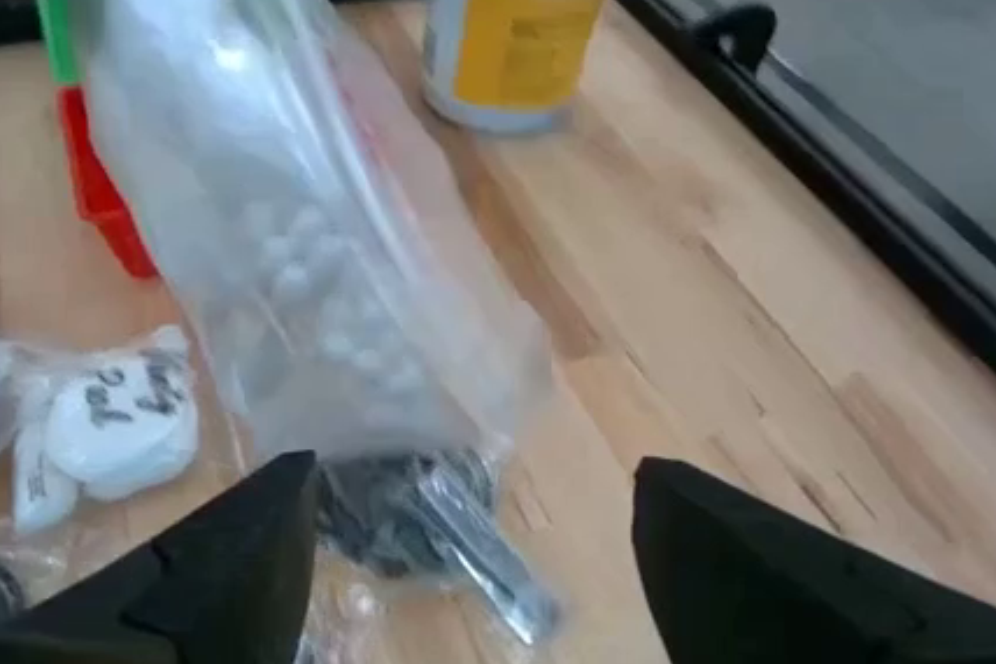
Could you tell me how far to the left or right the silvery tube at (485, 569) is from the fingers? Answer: Looks like 2.3cm right.
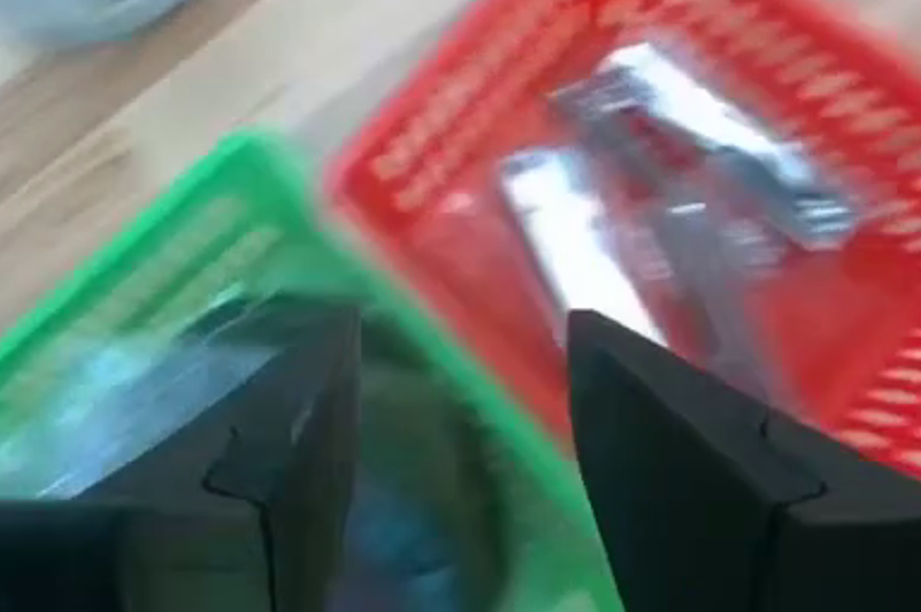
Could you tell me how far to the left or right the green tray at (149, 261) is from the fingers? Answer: Looks like 7.3cm left.
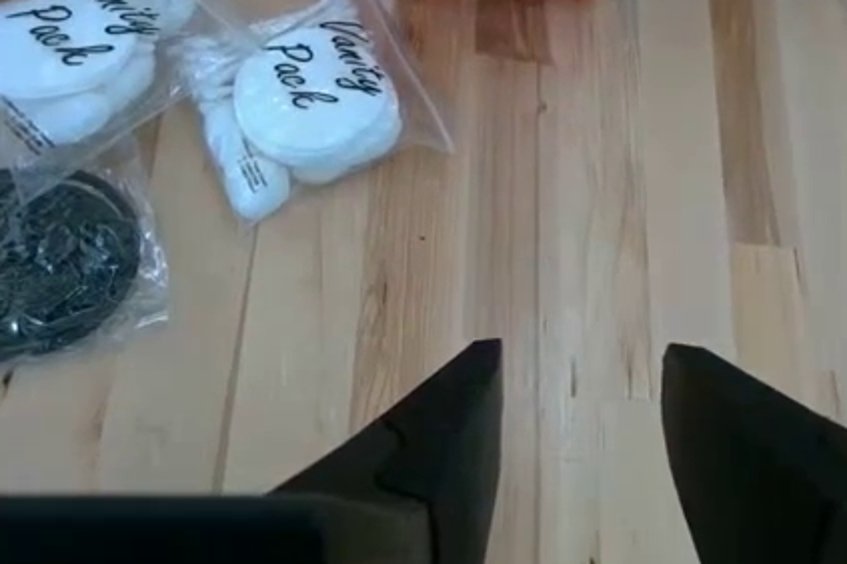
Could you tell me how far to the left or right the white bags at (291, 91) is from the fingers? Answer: Looks like 10.3cm left.
